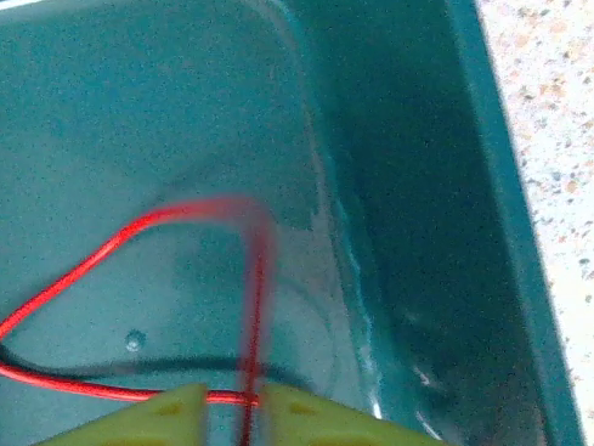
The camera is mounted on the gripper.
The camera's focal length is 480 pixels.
Robot, how far are your fingertips from the teal tub at pixel (408,238)? Answer in a sentence. -> From the end effector fingertips to the teal tub at pixel (408,238) it is 5.6 centimeters.
